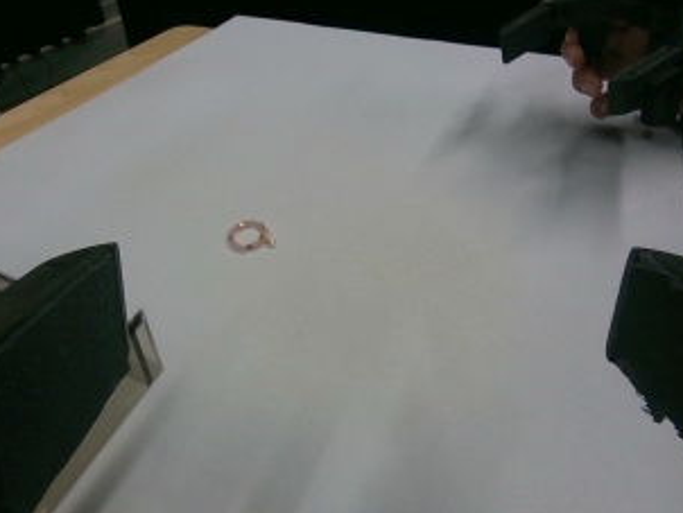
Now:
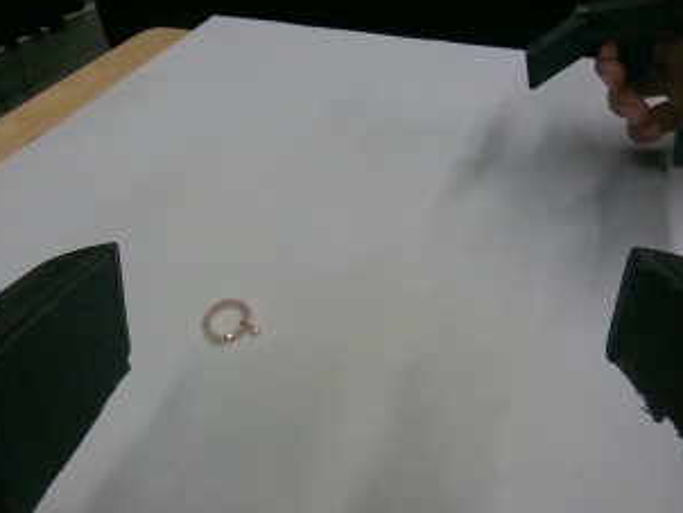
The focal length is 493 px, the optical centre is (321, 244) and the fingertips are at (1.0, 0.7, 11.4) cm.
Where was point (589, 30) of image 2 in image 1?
[552, 17]
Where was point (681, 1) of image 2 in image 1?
out of view
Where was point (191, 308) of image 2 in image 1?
[217, 227]
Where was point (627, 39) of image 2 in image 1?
[584, 25]
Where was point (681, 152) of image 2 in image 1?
[618, 101]
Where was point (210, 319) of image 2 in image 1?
[234, 234]
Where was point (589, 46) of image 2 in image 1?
[553, 31]
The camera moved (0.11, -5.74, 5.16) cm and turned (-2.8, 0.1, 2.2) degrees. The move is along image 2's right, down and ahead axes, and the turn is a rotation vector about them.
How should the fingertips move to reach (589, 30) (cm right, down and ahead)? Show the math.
In image 1: (552, 17)
Lens distortion: small
With the camera's turn undone = (552, 17) rotated by (2.8, -0.1, -2.2) degrees = (547, -22)
Shift in y = -22 - 30 = -52 px
Pixels from centre = -22 - 244 = -266 px
Depth = (focal length * move down - pixels from centre * move ahead) / shift = (493 * (-5.74) - (-266) * 5.16) / (-52) = (-2829.82 - (-1372.56)) / (-52) = -1457.26 / (-52) = 28.0 cm
Right of the camera ≈ 15.3 cm
Down from the camera ≈ -12.4 cm
From the fingertips = (right, down, depth) - fingertips = (15.3, -12.4, 28.0) - (1.0, 0.7, 11.4) = (14.3, -13.1, 16.6) cm
Would closing now pinch that exact spot? no
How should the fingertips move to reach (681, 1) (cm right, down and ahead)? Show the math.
In image 1: out of view, so can't triangulate
Depth ≈ 25.8 cm
Right of the camera ≈ 19.1 cm
Down from the camera ≈ -12.9 cm
From the fingertips = (right, down, depth) - fingertips = (19.1, -12.9, 25.8) - (1.0, 0.7, 11.4) = (18.1, -13.6, 14.4) cm
Would closing now pinch that exact spot? no
